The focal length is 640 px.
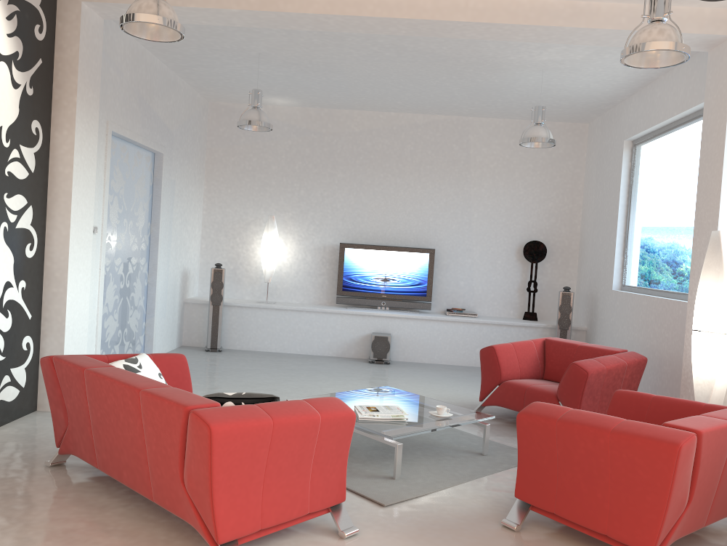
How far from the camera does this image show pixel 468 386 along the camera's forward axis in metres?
7.40

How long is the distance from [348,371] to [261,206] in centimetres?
303

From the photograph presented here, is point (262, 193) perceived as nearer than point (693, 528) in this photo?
No

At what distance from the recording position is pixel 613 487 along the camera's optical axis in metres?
3.16

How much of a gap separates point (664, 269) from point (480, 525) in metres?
4.23

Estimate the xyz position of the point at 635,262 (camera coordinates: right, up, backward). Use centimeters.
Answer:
(315, 12, -745)

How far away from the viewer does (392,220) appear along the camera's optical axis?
9.37m

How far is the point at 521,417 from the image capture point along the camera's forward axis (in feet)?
11.7

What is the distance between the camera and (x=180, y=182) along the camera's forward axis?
27.6ft

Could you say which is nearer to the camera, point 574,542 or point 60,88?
point 574,542

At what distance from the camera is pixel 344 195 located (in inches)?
370

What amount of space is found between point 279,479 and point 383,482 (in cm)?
121

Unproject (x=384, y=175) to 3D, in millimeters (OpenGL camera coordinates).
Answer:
(306, 1414, -9358)

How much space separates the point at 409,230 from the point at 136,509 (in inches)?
255

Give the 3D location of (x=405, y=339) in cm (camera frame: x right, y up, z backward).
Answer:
(58, -91, -882)

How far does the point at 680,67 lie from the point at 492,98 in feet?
7.78

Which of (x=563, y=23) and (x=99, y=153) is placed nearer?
(x=563, y=23)

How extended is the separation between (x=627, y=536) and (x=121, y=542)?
95.5 inches

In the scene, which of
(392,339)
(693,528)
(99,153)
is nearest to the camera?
(693,528)

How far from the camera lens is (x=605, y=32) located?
16.6ft

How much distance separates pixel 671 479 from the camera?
9.57 feet

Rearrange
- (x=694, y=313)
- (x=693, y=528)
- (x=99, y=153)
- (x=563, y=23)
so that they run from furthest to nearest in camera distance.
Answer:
(x=99, y=153)
(x=563, y=23)
(x=694, y=313)
(x=693, y=528)

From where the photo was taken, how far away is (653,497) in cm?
300
